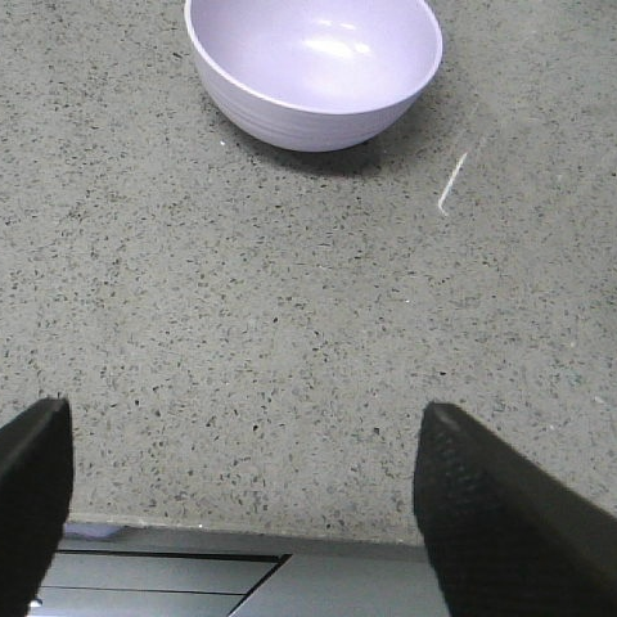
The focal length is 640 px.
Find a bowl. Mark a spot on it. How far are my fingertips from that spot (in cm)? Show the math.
Where the fingertips would meet: pixel (249, 446), depth ~ 12.0 cm
Bowl: pixel (314, 66), depth ~ 38.3 cm
Forward = object depth - fingertip depth = 38.3 - 12.0 = 26.3 cm
Right of the fingertips ~ 3.9 cm
Down from the fingertips ~ -16.3 cm
Total distance = sqrt(forward**2 + right**2 + down**2) = sqrt(26.3**2 + 3.9**2 + (-16.3)**2) = 31.2 cm
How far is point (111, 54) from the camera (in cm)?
38.9
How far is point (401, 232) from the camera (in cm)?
34.1
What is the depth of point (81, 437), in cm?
26.5
